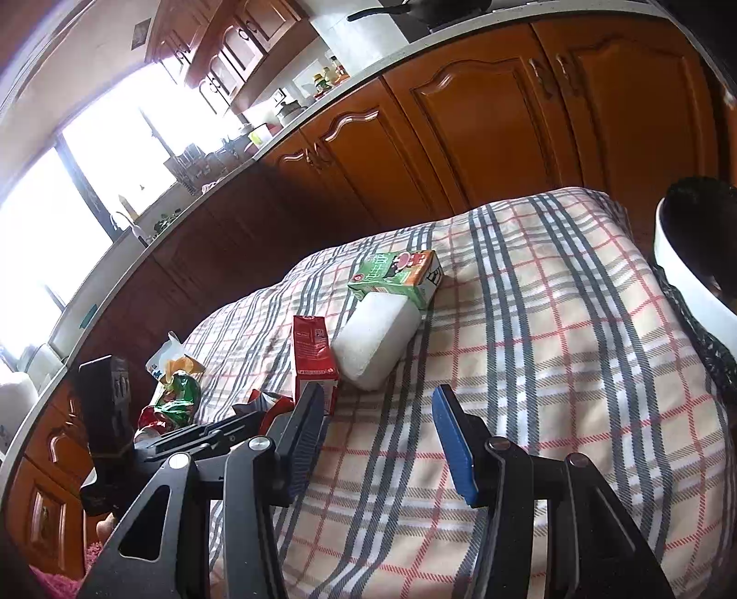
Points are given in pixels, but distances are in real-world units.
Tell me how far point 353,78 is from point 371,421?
925mm

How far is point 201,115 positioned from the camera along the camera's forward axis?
1.343 m

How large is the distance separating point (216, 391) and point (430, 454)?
12.85 inches

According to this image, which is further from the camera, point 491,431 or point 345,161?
point 345,161

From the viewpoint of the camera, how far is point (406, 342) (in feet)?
0.733

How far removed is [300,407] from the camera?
0.097 m

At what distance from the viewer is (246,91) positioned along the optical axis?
4.011ft

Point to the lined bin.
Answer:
(687, 277)

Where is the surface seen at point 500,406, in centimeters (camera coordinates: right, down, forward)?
(7.7, 5.5, 15.3)

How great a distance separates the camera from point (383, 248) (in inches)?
14.09

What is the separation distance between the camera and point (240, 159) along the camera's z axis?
147.4 centimetres

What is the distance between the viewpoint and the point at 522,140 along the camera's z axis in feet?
1.851

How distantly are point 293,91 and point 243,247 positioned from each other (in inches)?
42.63

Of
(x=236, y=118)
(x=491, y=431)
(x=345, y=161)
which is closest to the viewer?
(x=491, y=431)

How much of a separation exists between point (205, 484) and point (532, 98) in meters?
0.821

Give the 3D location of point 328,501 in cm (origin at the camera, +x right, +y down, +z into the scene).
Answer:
(-3.2, 12.9, 16.5)

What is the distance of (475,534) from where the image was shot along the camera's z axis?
0.347 feet

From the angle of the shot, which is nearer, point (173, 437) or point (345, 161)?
point (173, 437)
